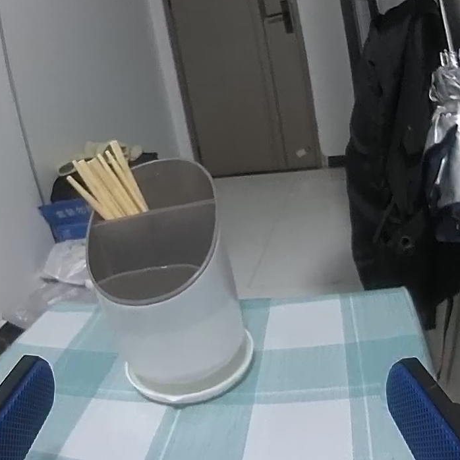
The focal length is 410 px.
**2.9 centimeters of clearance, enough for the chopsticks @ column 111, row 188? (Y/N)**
N

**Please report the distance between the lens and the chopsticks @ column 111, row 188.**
It's 0.334 meters away.

